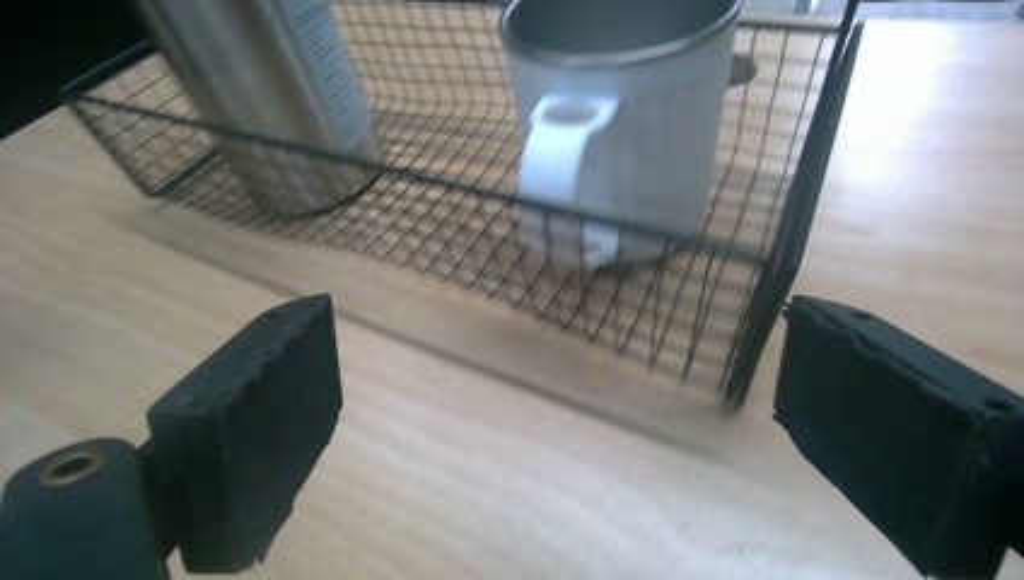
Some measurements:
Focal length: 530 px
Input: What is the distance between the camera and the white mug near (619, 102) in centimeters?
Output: 17.2 cm
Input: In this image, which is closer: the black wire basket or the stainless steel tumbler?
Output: the stainless steel tumbler
